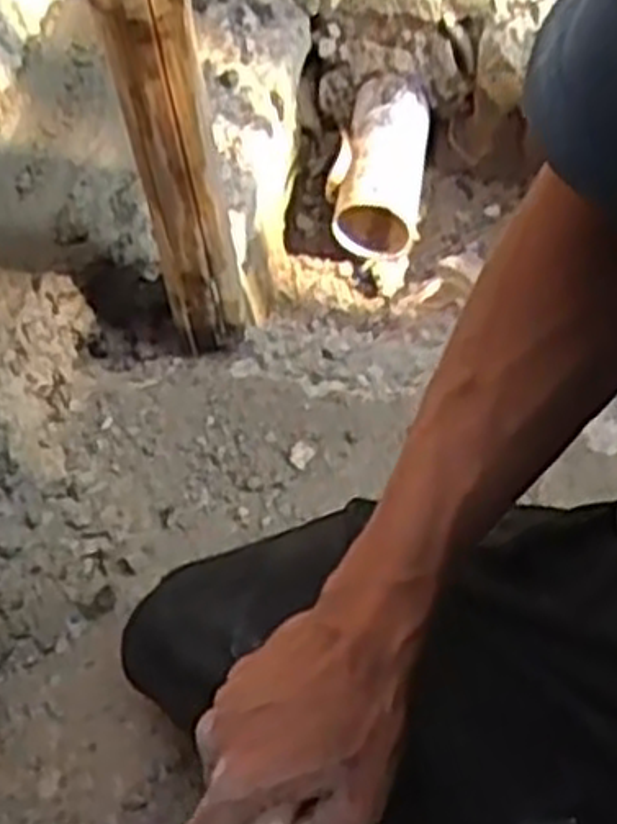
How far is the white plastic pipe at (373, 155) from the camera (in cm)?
128.4
